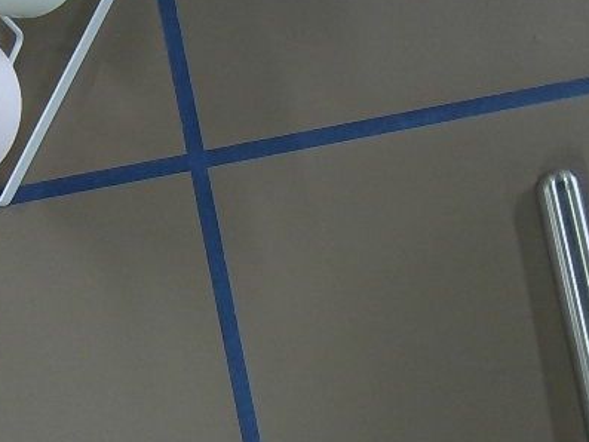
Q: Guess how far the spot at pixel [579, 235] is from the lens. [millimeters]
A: 387 millimeters.
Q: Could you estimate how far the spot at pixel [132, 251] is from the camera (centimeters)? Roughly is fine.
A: 39 centimeters.
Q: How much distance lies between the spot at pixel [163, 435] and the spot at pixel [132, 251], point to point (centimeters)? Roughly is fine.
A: 11 centimeters.
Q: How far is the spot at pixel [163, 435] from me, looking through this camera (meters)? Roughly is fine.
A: 0.39 meters.
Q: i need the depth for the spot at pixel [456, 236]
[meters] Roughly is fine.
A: 0.40 meters.
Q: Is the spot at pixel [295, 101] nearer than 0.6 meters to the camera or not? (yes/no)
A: Yes.
